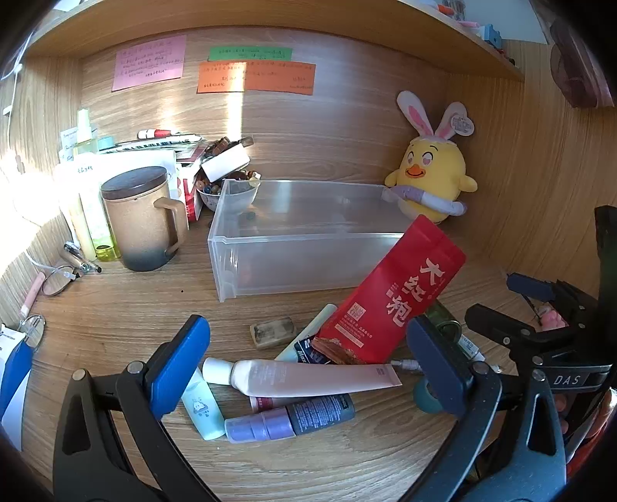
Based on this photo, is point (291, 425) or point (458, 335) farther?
point (458, 335)

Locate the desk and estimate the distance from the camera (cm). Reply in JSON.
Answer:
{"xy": [115, 309], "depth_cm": 19.4}

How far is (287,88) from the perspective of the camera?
352mm

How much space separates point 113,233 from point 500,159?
62.1 cm

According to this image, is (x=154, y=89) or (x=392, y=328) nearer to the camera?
(x=392, y=328)

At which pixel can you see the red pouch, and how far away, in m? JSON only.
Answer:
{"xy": [390, 297], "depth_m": 0.170}

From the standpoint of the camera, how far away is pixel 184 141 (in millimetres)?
277

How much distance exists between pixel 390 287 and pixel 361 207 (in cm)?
23.7

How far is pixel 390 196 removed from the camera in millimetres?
355

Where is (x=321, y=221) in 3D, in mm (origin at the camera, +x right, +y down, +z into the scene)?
(22, -45, 385)

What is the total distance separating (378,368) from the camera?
153 millimetres

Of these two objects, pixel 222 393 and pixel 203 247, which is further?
pixel 203 247

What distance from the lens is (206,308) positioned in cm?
22.3

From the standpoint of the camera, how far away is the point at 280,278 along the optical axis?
237mm

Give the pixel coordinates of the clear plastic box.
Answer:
(309,235)

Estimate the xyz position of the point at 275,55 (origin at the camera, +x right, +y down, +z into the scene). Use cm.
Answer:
(-5.8, -33.8, 30.7)

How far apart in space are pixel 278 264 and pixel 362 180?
1.152ft

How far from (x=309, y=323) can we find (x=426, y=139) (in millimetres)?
400

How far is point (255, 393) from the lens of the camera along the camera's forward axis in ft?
0.46

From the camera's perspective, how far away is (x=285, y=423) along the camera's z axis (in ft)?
0.40
